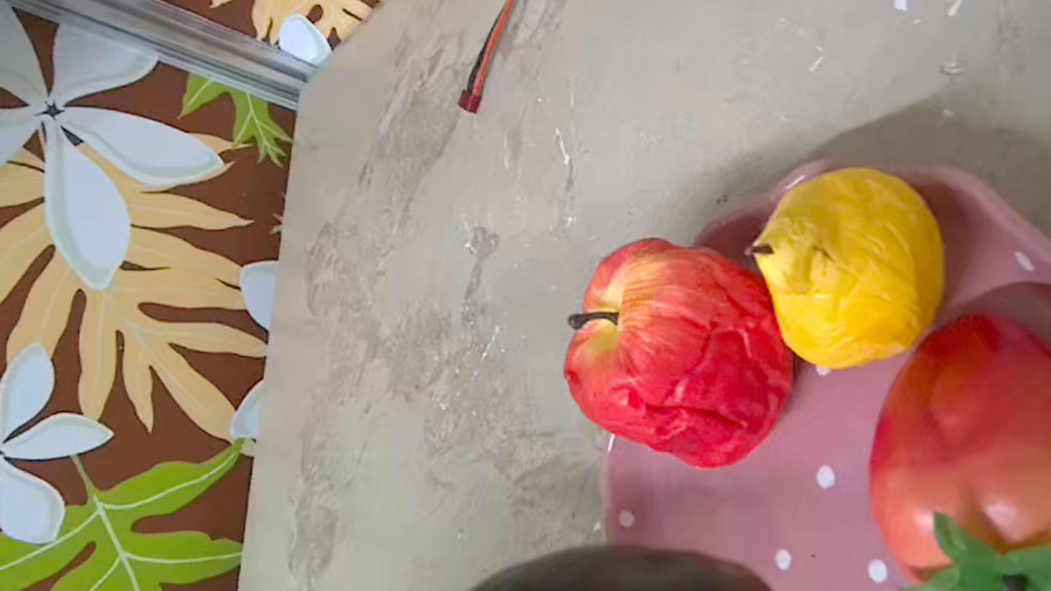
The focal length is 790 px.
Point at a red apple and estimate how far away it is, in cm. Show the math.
Pixel: (676, 362)
Edges: (583, 311), (789, 392)
Span in the image = sqrt((789 - 583)^2 + (392 - 311)^2) = 221 px
Real span: about 7.2 cm
Depth = focal length * real span / span in the image = 790 * 7.2 / 221 = 25.7 cm
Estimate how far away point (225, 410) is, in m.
0.732
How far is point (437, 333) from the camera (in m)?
0.491
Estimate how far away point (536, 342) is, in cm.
41.4
